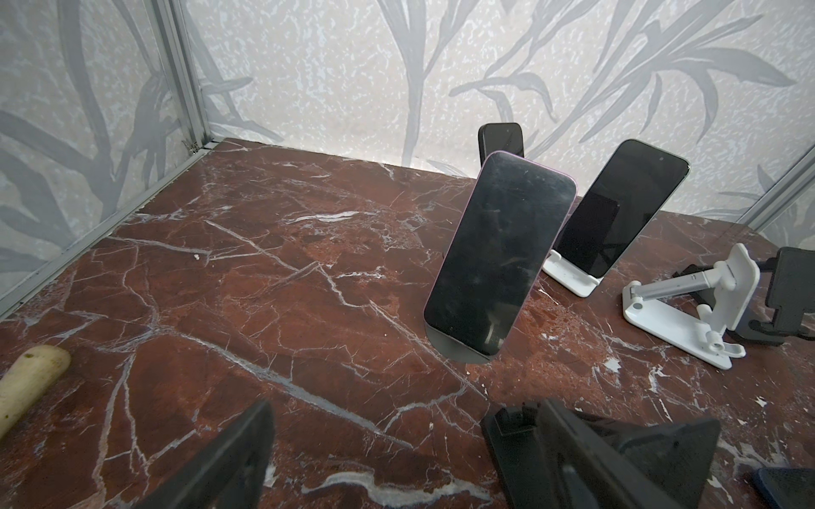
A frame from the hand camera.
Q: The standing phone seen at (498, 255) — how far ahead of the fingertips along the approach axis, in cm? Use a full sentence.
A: In the gripper's forward direction, the gap from the tips to the standing phone seen at (498, 255) measures 13.8 cm.
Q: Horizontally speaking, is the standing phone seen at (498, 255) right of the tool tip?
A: yep
